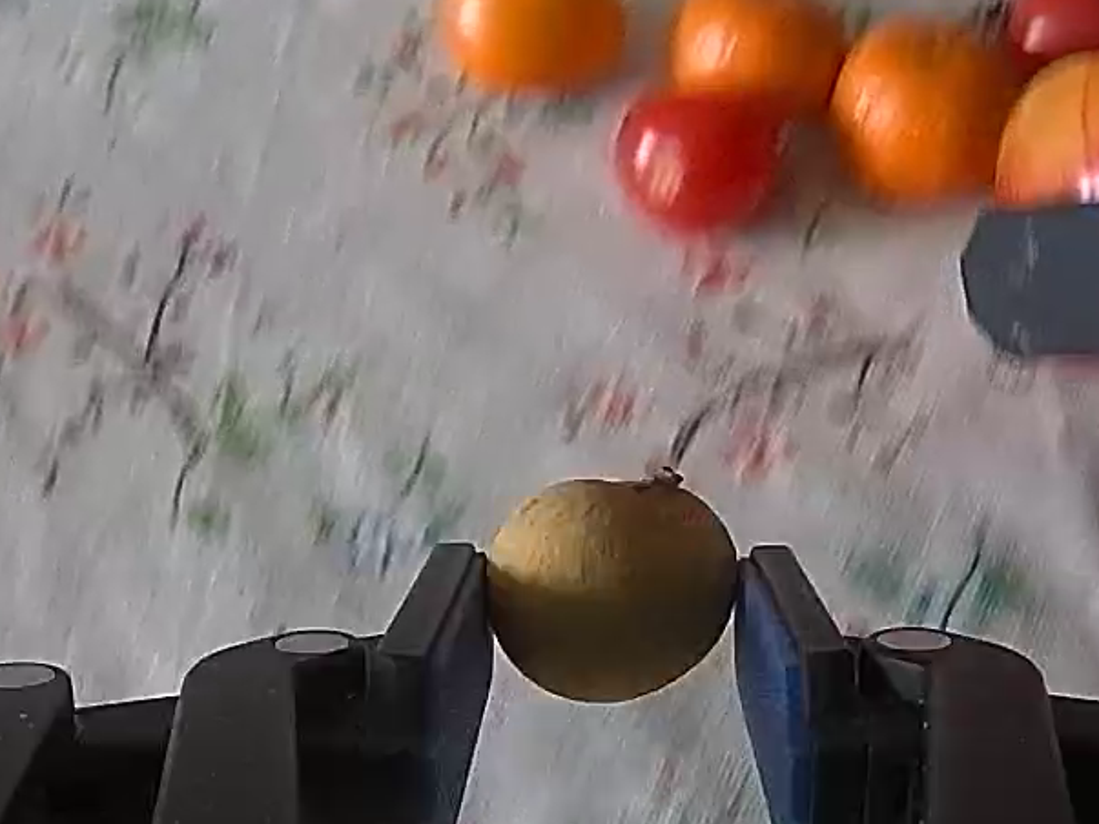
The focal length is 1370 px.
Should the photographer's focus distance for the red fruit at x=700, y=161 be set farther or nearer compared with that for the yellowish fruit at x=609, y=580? farther
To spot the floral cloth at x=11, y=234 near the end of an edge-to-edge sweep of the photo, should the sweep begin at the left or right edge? right
